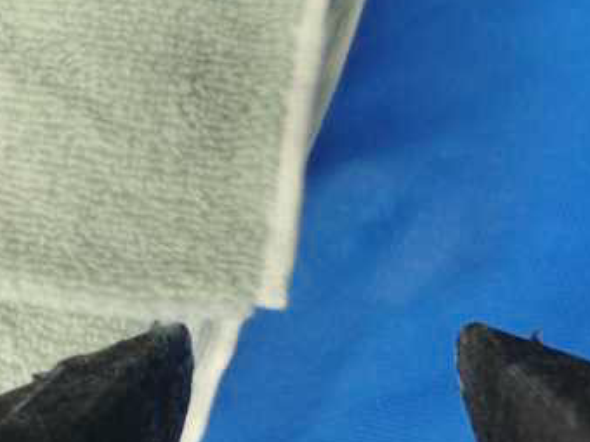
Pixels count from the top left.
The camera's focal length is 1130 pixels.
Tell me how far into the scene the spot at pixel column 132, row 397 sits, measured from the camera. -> 0.119 metres.
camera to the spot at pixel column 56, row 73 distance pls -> 0.255 metres.
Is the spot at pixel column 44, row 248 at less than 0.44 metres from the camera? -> Yes.
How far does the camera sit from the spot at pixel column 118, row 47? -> 0.256 metres.
